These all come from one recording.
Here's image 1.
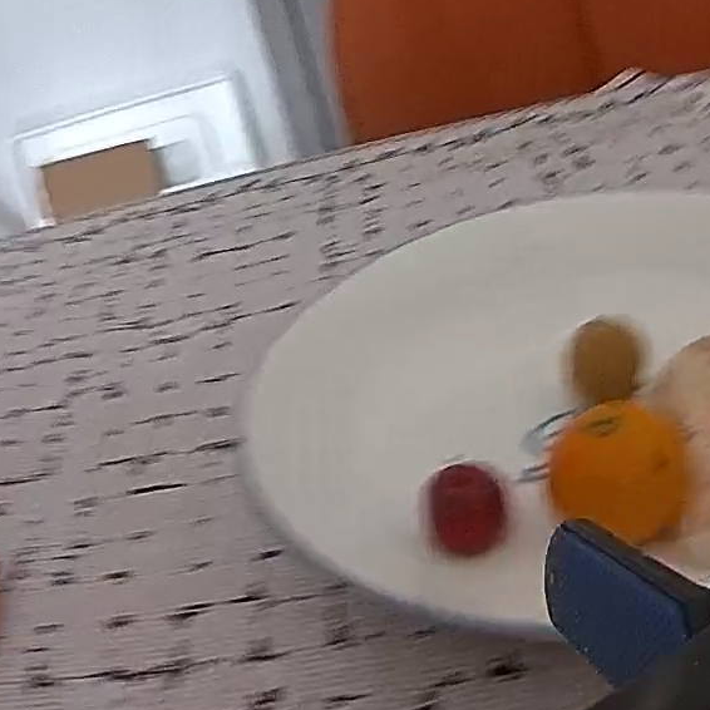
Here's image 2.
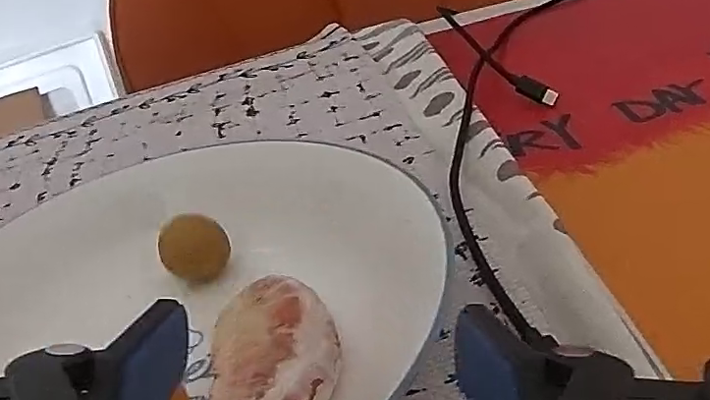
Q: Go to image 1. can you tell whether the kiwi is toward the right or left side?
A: right
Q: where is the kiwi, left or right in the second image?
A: left
